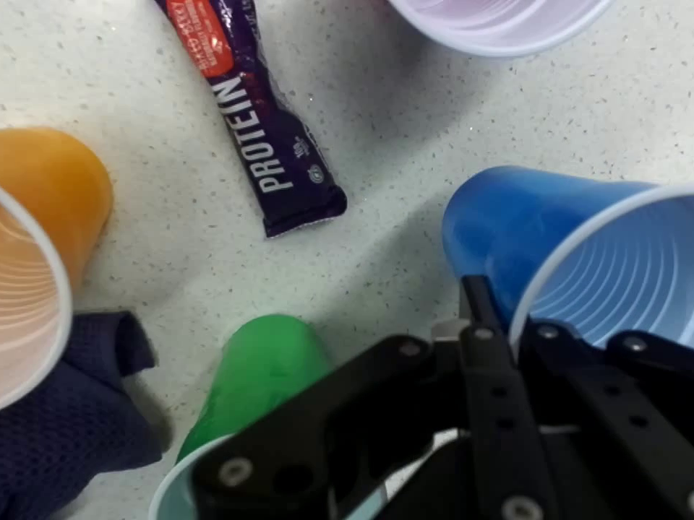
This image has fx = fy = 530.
Q1. Can you estimate how far the surface at 501,370 is from the surface at 494,100? I need it in cm. A rough figure will do. Answer in JSON.
A1. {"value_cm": 21}

Q2. What margin of depth does the surface at 494,100 have over the surface at 621,445? I need it in cm. A rough figure will do. Answer in JSON.
A2. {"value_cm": 20}

Q3. What's the camera depth reading for the surface at 497,190? I need it in cm. A rough figure will do. Answer in JSON.
A3. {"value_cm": 20}

